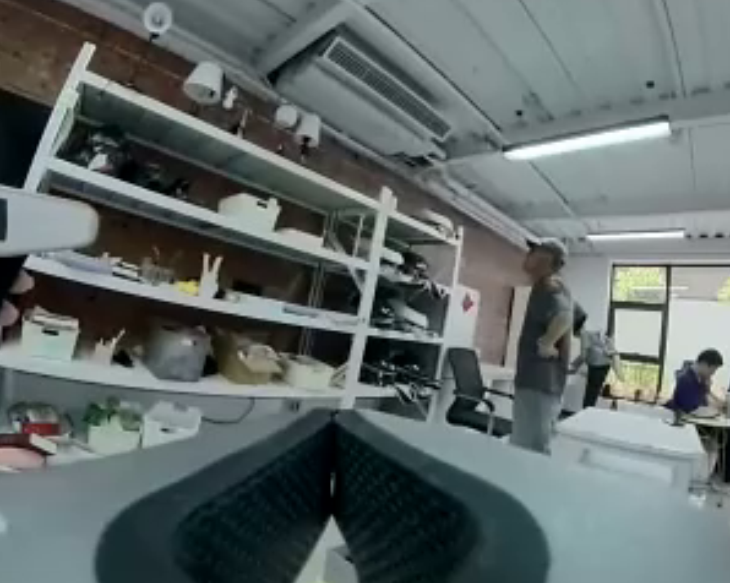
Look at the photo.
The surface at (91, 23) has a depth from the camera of 155 centimetres.
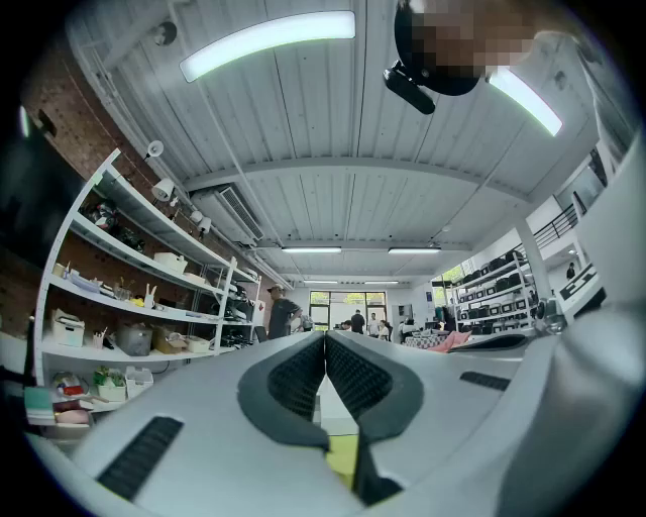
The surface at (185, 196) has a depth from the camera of 158 centimetres.
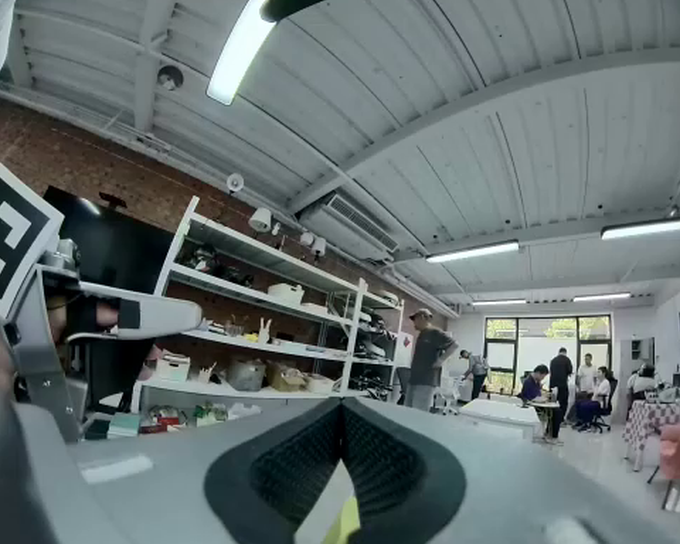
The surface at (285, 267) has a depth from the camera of 219 centimetres.
